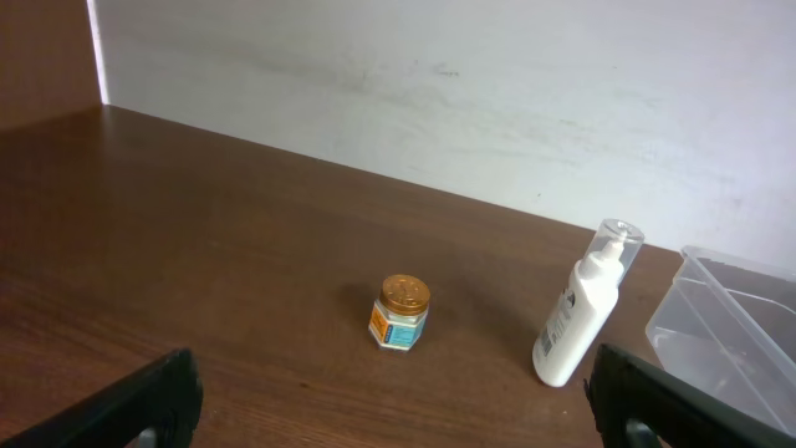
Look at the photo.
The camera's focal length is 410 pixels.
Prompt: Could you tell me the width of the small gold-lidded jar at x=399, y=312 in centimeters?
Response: around 4.1 cm

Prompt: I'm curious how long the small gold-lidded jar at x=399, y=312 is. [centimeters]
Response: around 5.8 cm

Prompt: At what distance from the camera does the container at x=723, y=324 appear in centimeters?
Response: around 30.7 cm

